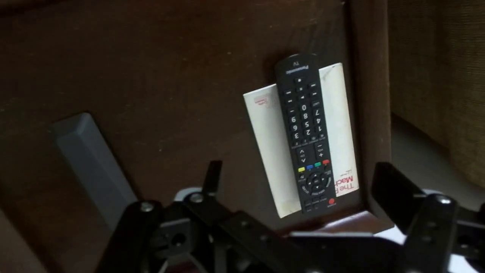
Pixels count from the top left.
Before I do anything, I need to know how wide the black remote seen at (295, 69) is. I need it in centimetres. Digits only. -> 4.9
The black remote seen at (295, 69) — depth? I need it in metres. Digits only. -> 0.300
